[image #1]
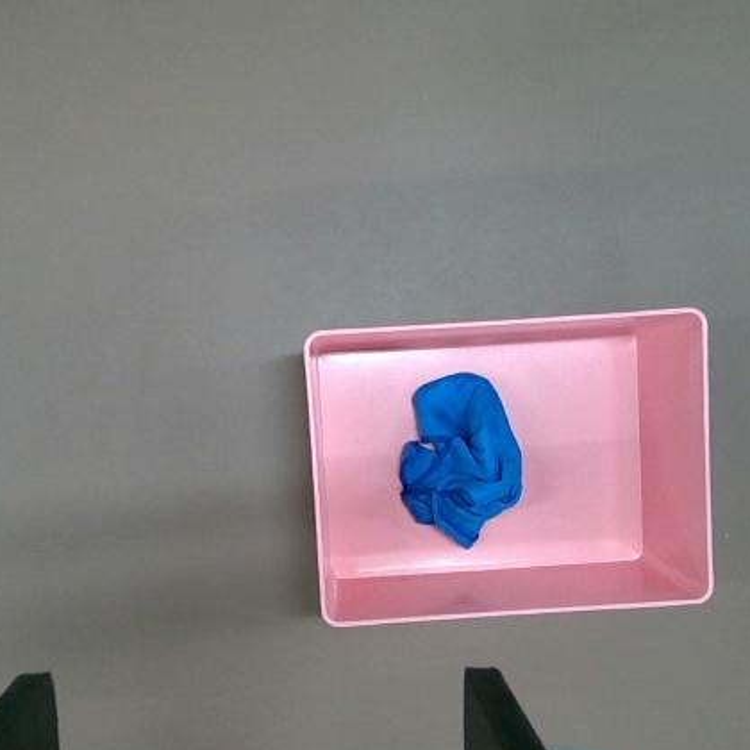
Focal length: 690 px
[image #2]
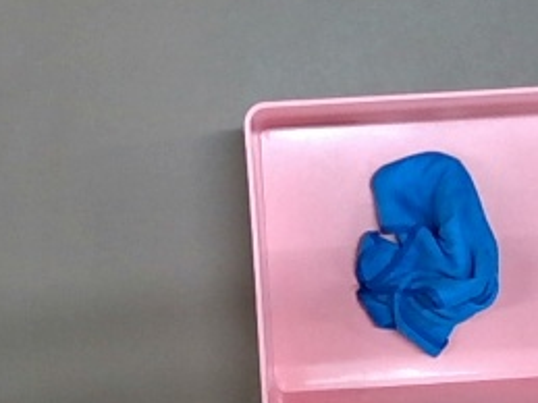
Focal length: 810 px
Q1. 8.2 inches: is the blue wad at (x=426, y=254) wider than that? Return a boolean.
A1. False

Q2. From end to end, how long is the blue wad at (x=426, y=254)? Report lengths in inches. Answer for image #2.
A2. 6.2 inches.

